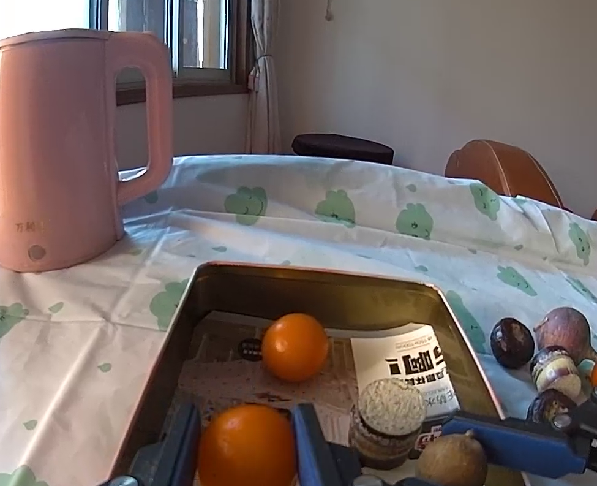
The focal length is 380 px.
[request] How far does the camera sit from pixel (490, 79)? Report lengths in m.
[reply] approx. 2.11 meters
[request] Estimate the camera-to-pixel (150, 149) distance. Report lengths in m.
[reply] approx. 0.33 meters
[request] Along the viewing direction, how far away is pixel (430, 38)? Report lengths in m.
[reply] approx. 2.12 meters
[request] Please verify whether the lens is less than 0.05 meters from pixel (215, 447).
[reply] nope
